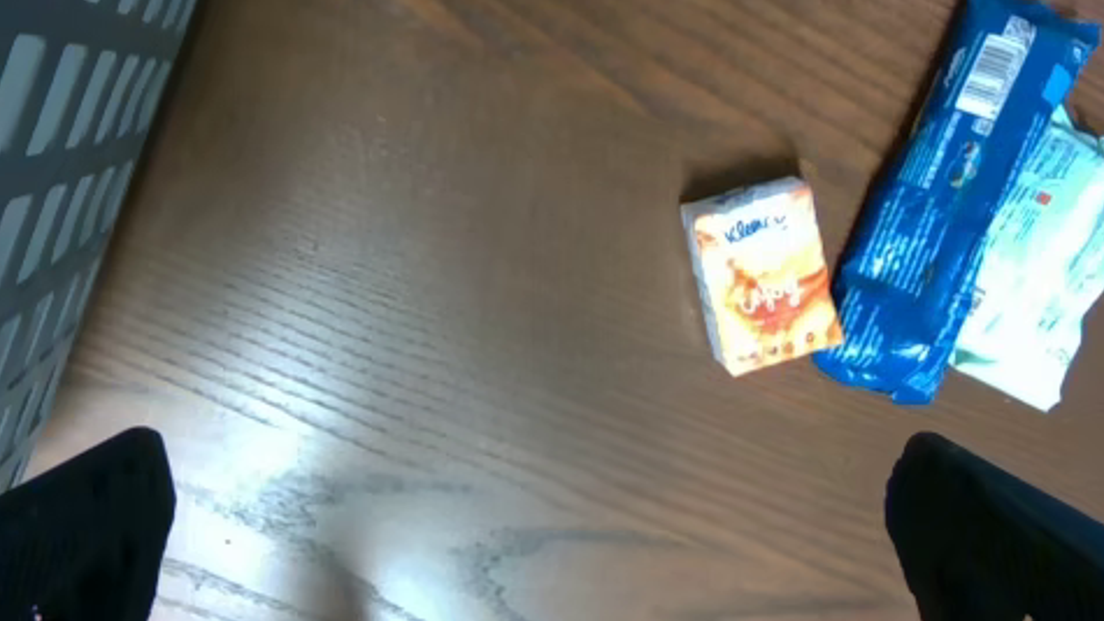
Which horizontal direction does the blue Oreo pack take toward the green packet in this image, right or left? right
Pick the green packet as your reference: is the small orange box near (749, 226) to the left or to the right in the frame? left
Does the small orange box near (749, 226) have a width larger than 0.1 m? Answer yes or no. no
